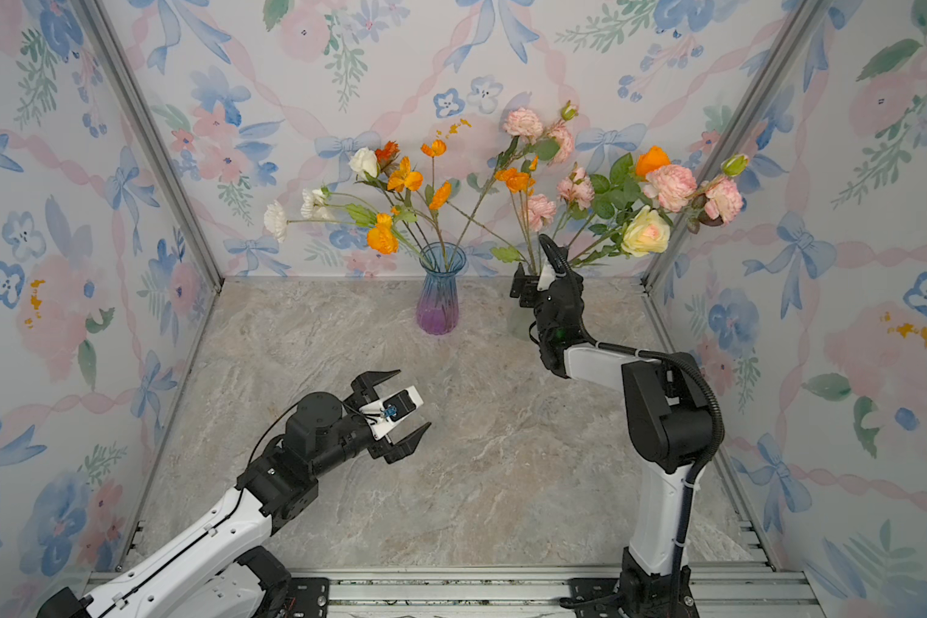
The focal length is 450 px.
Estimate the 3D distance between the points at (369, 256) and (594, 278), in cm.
62.8
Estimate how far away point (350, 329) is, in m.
1.132
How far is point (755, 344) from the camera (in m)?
0.905
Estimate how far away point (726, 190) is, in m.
0.674
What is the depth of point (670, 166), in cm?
70.1
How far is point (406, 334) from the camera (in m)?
1.121
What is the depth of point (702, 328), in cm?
106.7
